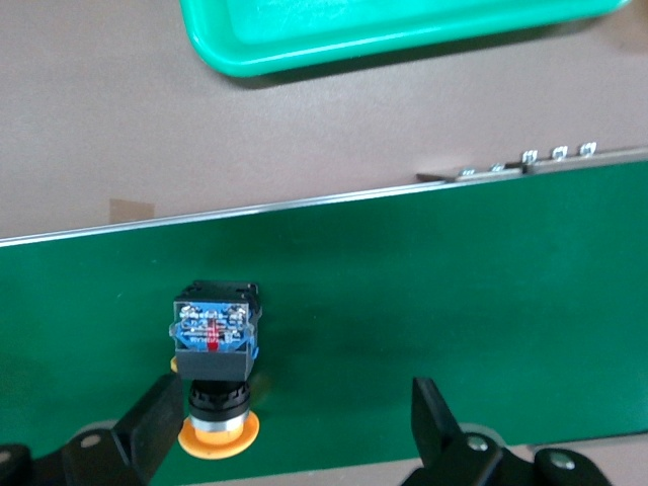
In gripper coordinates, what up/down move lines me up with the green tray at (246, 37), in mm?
up by 173 mm

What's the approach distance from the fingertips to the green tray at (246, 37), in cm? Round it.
approximately 9 cm

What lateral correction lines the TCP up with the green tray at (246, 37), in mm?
left by 36 mm

